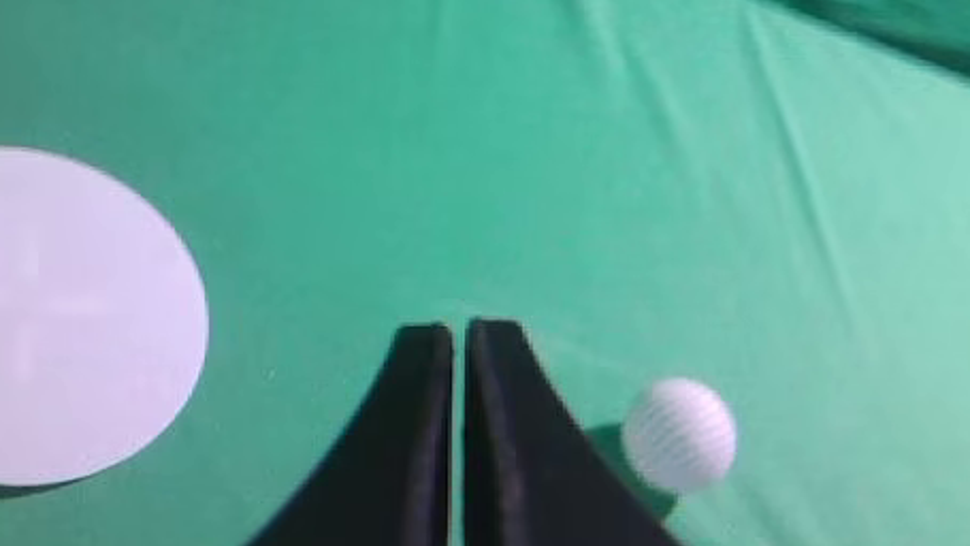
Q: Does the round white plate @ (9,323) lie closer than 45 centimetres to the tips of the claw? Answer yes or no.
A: Yes.
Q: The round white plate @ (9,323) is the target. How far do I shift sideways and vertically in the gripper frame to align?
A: Left by 0.138 metres and down by 0.100 metres.
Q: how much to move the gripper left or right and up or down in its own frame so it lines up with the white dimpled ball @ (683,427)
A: Right by 0.079 metres and down by 0.157 metres.
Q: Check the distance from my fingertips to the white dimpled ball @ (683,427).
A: ~0.269 metres.
